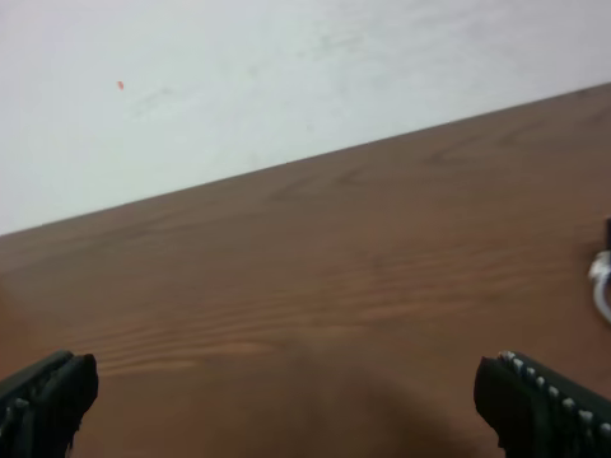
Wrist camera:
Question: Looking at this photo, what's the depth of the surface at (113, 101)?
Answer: The depth is 54.6 cm.

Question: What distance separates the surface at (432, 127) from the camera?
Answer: The surface at (432, 127) sits about 60.1 cm away.

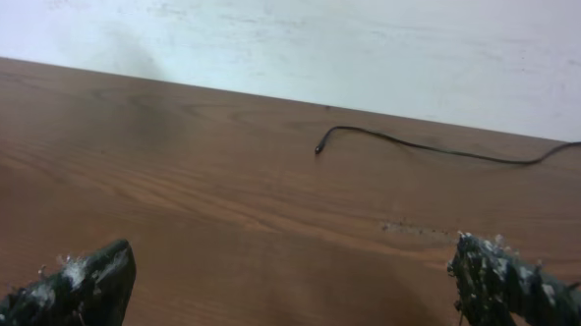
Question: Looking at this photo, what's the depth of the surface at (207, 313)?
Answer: The depth is 25.6 cm.

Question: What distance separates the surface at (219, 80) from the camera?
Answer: The surface at (219, 80) sits about 64.1 cm away.

